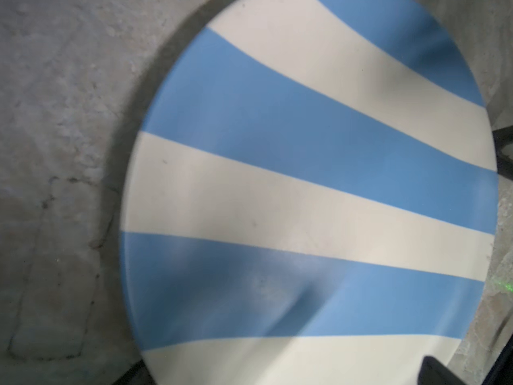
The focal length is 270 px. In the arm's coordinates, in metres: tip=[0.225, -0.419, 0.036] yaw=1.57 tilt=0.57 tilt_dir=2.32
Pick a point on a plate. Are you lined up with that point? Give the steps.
Plate: at (310, 209)
Going straight down, the gripper lands at: (266, 342)
Gap right in the image ≈ 0.020 m
Gap up in the image ≈ 0.050 m
Image right, in the arm's axes = (cos(yaw), sin(yaw)) = (cos(1.57), sin(1.57)) = (0.001, 1.000)
Image up, in the arm's axes = (-sin(yaw), cos(yaw)) = (-1.000, 0.001)
Move = gap right × image right + gap up × image up = 0.020 × (0.001, 1.000) + 0.050 × (-1.000, 0.001) = (-0.050, 0.020) m
Target = tip + move = (0.225, -0.419) + (-0.050, 0.020) = (0.175, -0.399) m
Length of the move = √((-0.050)² + 0.020²) = 0.054 m
Lined up (within 0.02 m)? 0.054 ≥ 0.02, so no
